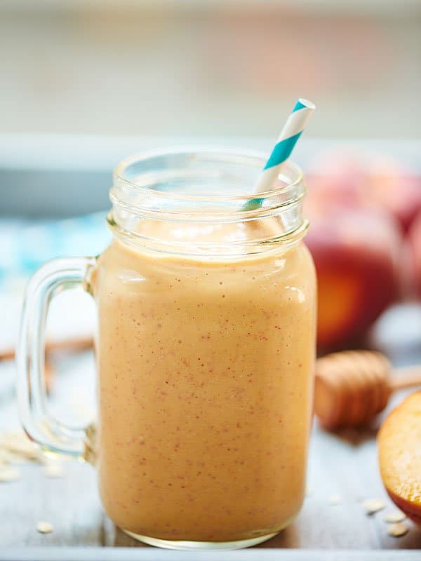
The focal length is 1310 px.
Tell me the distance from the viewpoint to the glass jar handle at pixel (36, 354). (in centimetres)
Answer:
47.7
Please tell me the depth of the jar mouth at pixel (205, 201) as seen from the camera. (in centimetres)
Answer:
43.3
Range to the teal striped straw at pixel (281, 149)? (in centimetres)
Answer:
44.7
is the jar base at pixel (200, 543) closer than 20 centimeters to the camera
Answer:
No.
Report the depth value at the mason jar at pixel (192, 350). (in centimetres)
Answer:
43.4
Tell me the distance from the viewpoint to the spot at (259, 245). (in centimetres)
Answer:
44.0
